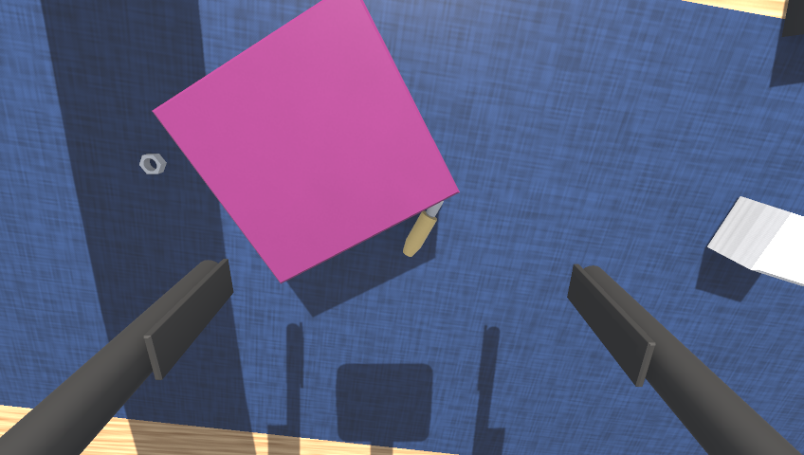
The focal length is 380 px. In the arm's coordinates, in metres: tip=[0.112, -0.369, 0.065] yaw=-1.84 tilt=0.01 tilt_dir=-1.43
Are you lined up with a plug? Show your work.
Plug: at (421, 230)
Going straight down, the gripper lands at: (400, 197)
Offset right in the picture ≈ 0.011 m
Offset up in the picture ≈ -0.016 m
Picture right, in the arm's axes = (cos(yaw), sin(yaw)) = (cos(-1.84), sin(-1.84)) = (-0.266, -0.964)
Picture up, in the arm's axes = (-sin(yaw), cos(yaw)) = (0.964, -0.266)
Move = offset right * picture right + offset up * picture up = 0.011 * (-0.266, -0.964) + (-0.016) * (0.964, -0.266) = (-0.018, -0.006) m
Target = tip + move = (0.112, -0.369) + (-0.018, -0.006) = (0.094, -0.375) m
Distance to move = sqrt((-0.018)^2 + (-0.006)^2) = 0.019 m
Lined up (within 0.02 m)? 0.019 < 0.02, so yes
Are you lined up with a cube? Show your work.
Cube: at (763, 240)
Going straight down, the gripper lands at: (400, 197)
Offset right in the picture ≈ 0.177 m
Offset up in the picture ≈ -0.012 m
Picture right, in the arm's axes = (cos(yaw), sin(yaw)) = (cos(-1.84), sin(-1.84)) = (-0.266, -0.964)
Picture up, in the arm's axes = (-sin(yaw), cos(yaw)) = (0.964, -0.266)
Move = offset right * picture right + offset up * picture up = 0.177 * (-0.266, -0.964) + (-0.012) * (0.964, -0.266) = (-0.059, -0.167) m
Target = tip + move = (0.112, -0.369) + (-0.059, -0.167) = (0.053, -0.536) m
Distance to move = sqrt((-0.059)^2 + (-0.167)^2) = 0.177 m
Lined up (within 0.02 m)? 0.177 >= 0.02, so no
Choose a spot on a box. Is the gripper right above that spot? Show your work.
Box: at (310, 138)
Going straight down, the gripper lands at: (400, 197)
Offset right in the picture ≈ -0.031 m
Offset up in the picture ≈ 0.038 m
Picture right, in the arm's axes = (cos(yaw), sin(yaw)) = (cos(-1.84), sin(-1.84)) = (-0.266, -0.964)
Picture up, in the arm's axes = (-sin(yaw), cos(yaw)) = (0.964, -0.266)
Move = offset right * picture right + offset up * picture up = -0.031 * (-0.266, -0.964) + 0.038 * (0.964, -0.266) = (0.045, 0.020) m
Target = tip + move = (0.112, -0.369) + (0.045, 0.020) = (0.157, -0.349) m
Distance to move = sqrt(0.045^2 + 0.020^2) = 0.049 m
Lined up (within 0.02 m)? 0.049 >= 0.02, so no
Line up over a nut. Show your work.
Nut: at (148, 166)
Going straight down, the gripper lands at: (400, 197)
Offset right in the picture ≈ -0.130 m
Offset up in the picture ≈ 0.016 m
Picture right, in the arm's axes = (cos(yaw), sin(yaw)) = (cos(-1.84), sin(-1.84)) = (-0.266, -0.964)
Picture up, in the arm's axes = (-sin(yaw), cos(yaw)) = (0.964, -0.266)
Move = offset right * picture right + offset up * picture up = -0.130 * (-0.266, -0.964) + 0.016 * (0.964, -0.266) = (0.050, 0.121) m
Target = tip + move = (0.112, -0.369) + (0.050, 0.121) = (0.162, -0.248) m
Distance to move = sqrt(0.050^2 + 0.121^2) = 0.131 m
Lined up before the move (within 0.02 m)? 0.131 >= 0.02, so no
